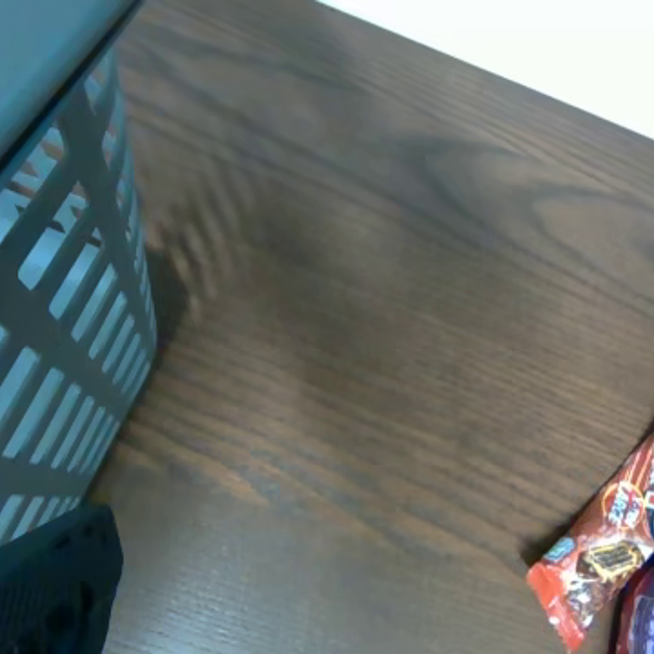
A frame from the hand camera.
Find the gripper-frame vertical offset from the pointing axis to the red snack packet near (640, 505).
down 17.5 centimeters
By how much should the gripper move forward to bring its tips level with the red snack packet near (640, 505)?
about 19.5 centimeters
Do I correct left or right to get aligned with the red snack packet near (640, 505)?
right
